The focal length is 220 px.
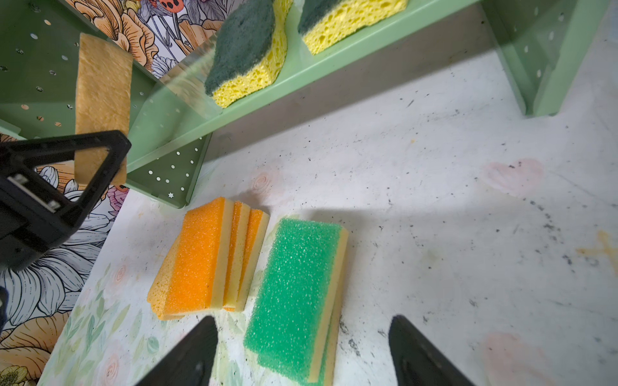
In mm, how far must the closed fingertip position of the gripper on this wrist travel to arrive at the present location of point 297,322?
87

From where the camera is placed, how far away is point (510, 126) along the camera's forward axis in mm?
188

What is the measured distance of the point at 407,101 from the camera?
25.2 centimetres

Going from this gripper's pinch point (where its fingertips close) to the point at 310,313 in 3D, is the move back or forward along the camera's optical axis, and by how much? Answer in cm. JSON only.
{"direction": "forward", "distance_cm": 7.7}

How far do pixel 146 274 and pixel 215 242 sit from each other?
27.4 centimetres

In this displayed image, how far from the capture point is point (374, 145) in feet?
0.827

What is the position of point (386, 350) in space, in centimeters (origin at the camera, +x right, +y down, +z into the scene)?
(6.6, 10.9, 17.2)

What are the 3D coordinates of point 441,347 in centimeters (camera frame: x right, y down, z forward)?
(10.0, 9.6, 15.6)

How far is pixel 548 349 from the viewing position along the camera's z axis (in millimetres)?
131

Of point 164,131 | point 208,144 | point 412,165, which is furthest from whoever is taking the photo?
point 208,144

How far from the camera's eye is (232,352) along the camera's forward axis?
9.62 inches

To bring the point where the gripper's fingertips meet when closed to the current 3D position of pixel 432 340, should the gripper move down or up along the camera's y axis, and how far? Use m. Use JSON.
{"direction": "down", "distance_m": 0.043}

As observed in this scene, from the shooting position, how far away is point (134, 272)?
0.431 m

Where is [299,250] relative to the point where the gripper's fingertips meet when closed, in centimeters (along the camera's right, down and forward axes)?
(-0.2, -1.1, 10.4)

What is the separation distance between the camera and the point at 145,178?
1.210 ft

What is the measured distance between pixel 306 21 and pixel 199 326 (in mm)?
166

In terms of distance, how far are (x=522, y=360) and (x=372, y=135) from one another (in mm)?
216

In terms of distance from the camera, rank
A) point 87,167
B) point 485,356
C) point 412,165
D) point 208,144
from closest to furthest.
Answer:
1. point 485,356
2. point 87,167
3. point 412,165
4. point 208,144

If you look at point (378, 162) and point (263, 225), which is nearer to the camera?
point (378, 162)

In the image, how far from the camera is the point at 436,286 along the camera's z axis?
0.560 ft

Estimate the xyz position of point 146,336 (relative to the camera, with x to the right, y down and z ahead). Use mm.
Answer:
(-243, 192, 335)

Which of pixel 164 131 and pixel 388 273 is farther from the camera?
pixel 164 131

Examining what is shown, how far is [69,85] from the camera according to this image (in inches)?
12.16

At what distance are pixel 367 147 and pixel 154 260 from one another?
1.384 feet

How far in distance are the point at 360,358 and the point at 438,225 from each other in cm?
12.4

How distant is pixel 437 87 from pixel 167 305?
0.369 m

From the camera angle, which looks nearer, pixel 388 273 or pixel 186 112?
pixel 388 273
